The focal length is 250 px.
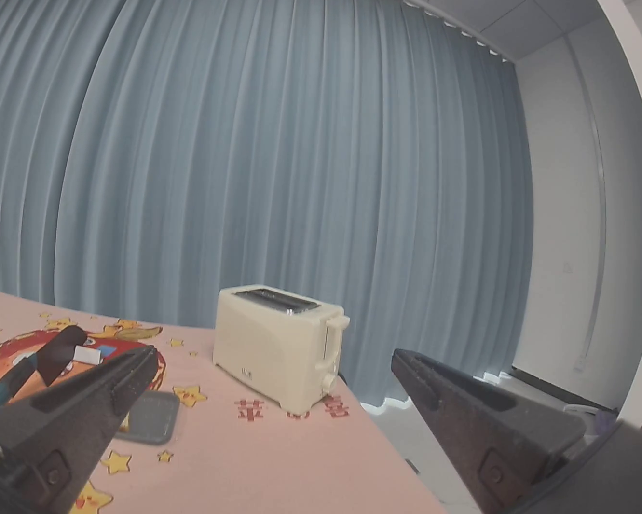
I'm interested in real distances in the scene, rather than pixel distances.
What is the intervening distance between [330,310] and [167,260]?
2.959 ft

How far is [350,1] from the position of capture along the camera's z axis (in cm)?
113.8

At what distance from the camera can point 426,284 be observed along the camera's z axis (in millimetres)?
1458

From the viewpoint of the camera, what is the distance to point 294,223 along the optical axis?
46.72 inches

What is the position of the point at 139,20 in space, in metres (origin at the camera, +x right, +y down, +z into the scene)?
(-0.930, -1.279, 0.763)

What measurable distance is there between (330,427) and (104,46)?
1754 mm

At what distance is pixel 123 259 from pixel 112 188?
343mm

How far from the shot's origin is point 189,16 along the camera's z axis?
33.83 inches

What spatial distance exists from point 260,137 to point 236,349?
98.3 cm

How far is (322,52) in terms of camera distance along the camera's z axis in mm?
1111

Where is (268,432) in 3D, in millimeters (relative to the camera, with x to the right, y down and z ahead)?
(-65, 251, 317)

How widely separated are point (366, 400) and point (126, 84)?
215.1 centimetres

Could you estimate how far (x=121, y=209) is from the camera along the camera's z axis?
92.6 centimetres

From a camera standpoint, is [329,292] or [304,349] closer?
[304,349]

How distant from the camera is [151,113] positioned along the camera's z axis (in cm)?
88.6

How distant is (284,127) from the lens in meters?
1.091

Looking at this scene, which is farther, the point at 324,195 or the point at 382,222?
the point at 382,222

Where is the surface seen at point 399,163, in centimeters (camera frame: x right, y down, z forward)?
(44.0, -49.8, 131.7)

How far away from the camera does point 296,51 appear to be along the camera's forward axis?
107.4 cm

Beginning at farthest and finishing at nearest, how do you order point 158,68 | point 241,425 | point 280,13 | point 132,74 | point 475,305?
point 475,305
point 280,13
point 158,68
point 132,74
point 241,425

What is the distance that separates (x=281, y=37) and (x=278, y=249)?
115.3 centimetres

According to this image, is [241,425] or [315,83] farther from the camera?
[315,83]

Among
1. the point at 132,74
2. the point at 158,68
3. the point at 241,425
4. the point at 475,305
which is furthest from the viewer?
the point at 475,305
